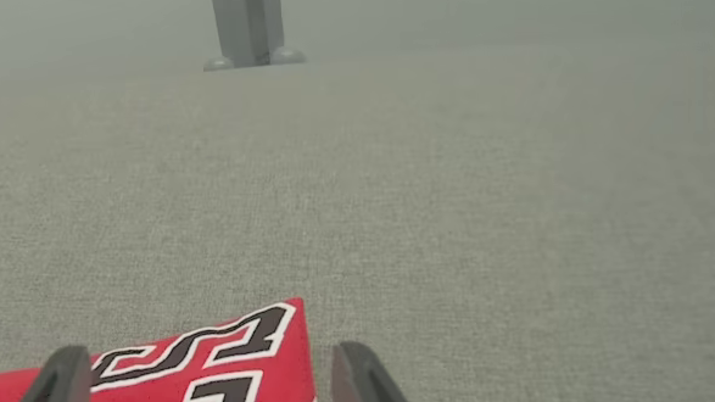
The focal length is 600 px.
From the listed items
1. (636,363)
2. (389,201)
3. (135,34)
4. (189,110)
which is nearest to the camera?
(636,363)

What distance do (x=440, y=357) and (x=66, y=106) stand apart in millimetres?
291

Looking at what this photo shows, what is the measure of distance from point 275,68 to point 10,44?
47.3 cm

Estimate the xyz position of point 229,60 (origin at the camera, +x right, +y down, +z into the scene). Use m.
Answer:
(-0.148, -0.165, 0.710)

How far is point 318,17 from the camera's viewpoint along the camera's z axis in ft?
2.248

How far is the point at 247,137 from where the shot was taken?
32.2cm

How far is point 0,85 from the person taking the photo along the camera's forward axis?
0.708 meters

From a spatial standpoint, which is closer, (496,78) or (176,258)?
(176,258)

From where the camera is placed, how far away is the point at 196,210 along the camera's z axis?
0.895ft

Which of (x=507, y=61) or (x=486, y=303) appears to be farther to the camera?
(x=507, y=61)

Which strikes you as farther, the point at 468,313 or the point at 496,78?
the point at 496,78

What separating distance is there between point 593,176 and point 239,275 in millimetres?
158

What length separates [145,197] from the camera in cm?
28.2

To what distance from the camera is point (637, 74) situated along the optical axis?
36.2 cm

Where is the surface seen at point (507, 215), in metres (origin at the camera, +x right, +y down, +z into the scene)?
(0.059, 0.007, 0.270)

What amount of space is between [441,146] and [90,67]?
21.60 inches

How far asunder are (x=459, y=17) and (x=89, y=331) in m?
0.568

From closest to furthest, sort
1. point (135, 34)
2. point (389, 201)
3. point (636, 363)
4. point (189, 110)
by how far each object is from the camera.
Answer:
point (636, 363) < point (389, 201) < point (189, 110) < point (135, 34)

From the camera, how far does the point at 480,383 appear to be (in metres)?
0.208

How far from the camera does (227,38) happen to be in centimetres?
69.4

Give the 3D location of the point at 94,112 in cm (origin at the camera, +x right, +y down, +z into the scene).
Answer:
(-16.3, -5.8, 36.1)

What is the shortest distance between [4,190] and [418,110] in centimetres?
22.4

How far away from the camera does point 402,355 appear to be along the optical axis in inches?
8.42
